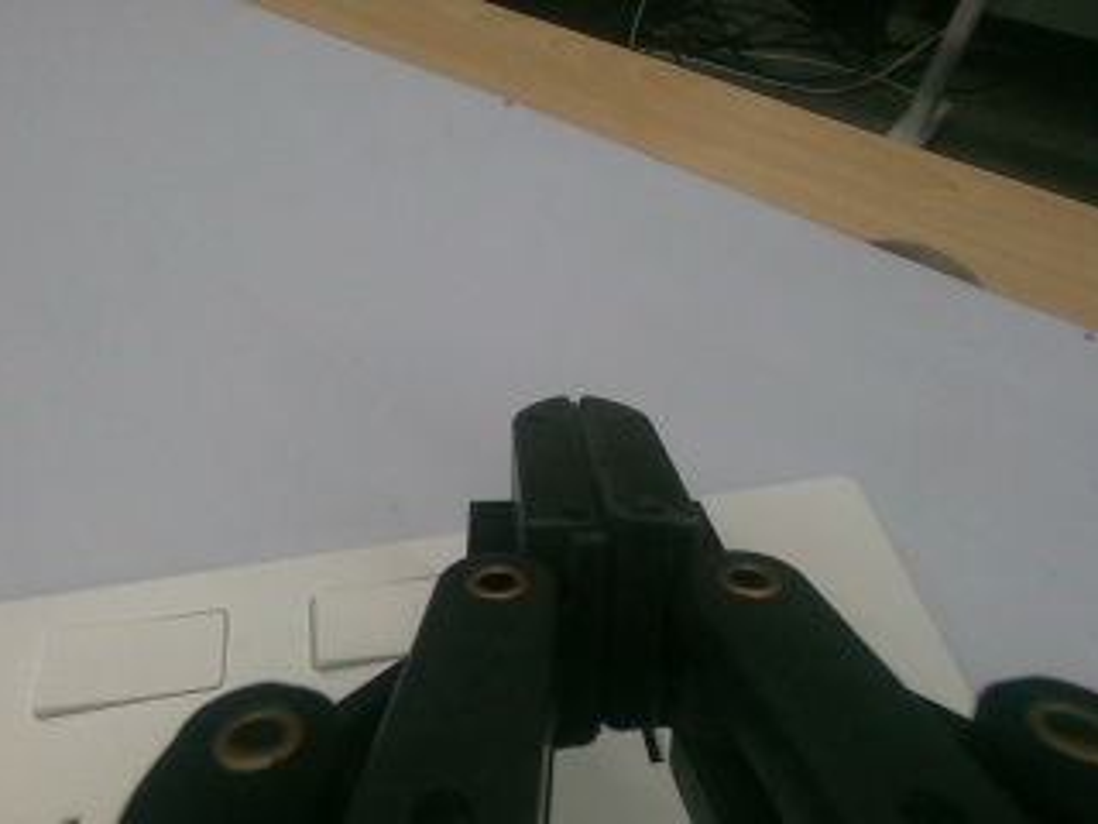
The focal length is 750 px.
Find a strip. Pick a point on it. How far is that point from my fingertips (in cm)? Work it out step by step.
Where the fingertips would meet: pixel (552, 455), depth ≈ 11.2 cm
Strip: pixel (197, 660), depth ≈ 12.7 cm
Ahead = object depth − fingertip depth = 12.7 − 11.2 = 1.5 cm
Right of the fingertips ≈ -5.9 cm
Down from the fingertips ≈ 3.6 cm
Straight-line distance = √(ahead² + right² + down²) = √(1.5² + (-5.9)² + 3.6²) = 7.1 cm
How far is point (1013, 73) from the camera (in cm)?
160.3
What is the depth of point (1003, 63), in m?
1.61
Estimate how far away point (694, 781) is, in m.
0.07
